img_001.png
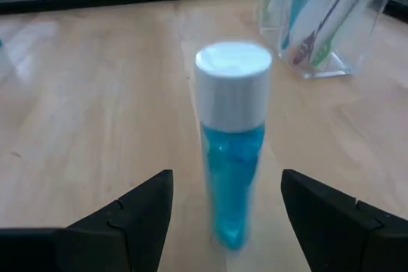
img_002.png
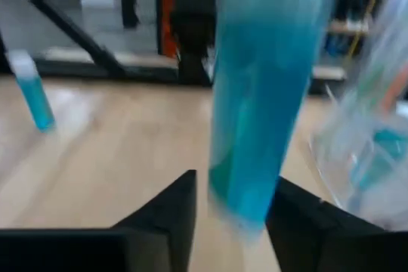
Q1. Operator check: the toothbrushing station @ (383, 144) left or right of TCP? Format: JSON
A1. {"answer": "right"}

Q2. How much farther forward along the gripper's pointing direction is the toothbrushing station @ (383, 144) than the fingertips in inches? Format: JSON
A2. {"answer_in": 4.6}

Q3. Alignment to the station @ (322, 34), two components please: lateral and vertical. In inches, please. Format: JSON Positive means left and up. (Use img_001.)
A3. {"left_in": -3.6, "up_in": 2.6}

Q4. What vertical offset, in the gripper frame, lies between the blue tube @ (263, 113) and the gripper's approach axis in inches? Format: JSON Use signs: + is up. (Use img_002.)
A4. {"up_in": 1.5}

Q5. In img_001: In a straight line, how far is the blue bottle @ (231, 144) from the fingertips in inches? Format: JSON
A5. {"answer_in": 1.4}

